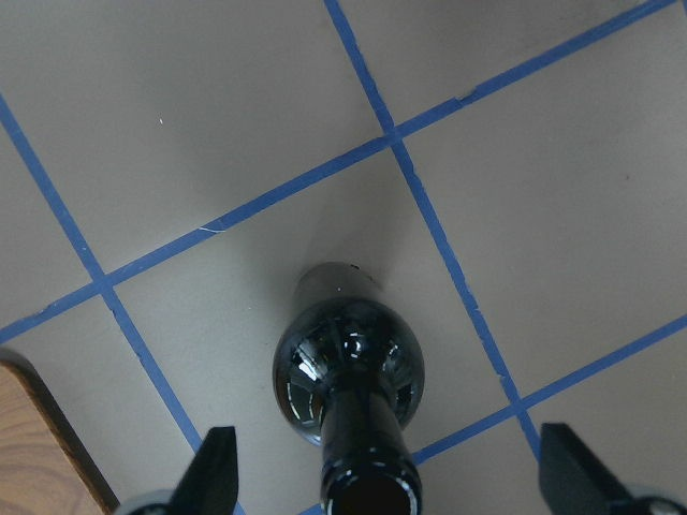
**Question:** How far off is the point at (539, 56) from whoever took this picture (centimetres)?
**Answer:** 36.5 cm

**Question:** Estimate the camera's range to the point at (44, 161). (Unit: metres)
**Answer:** 0.350 m

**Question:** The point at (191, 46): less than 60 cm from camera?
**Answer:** yes

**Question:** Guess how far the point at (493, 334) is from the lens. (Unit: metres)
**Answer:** 0.393 m

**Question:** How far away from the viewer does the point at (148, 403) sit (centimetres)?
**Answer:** 38.1 cm

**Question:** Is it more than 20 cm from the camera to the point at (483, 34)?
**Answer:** yes

